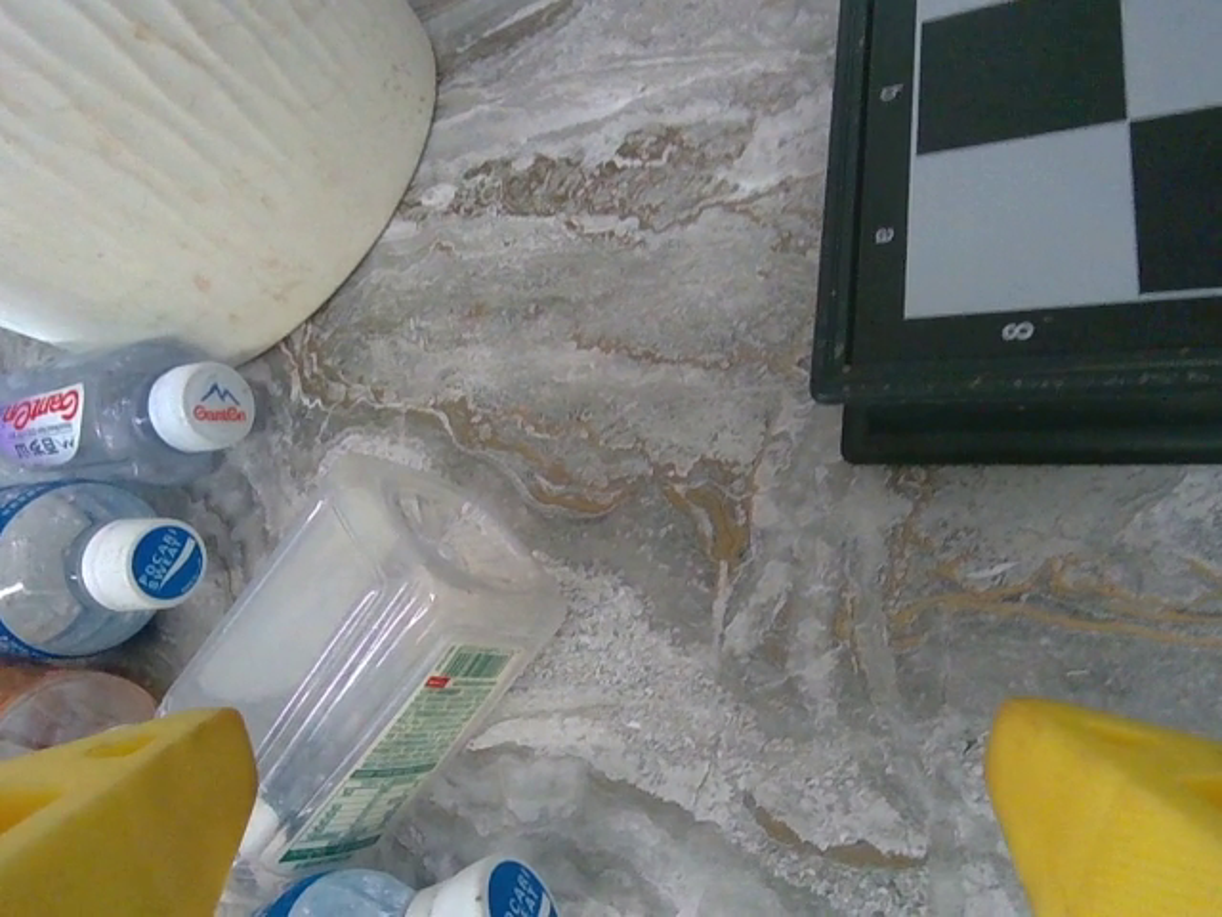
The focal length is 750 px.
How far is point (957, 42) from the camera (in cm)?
17.0
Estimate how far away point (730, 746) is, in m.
0.179
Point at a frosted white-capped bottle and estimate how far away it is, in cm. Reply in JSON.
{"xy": [396, 612], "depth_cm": 16.3}
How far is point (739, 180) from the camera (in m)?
0.236
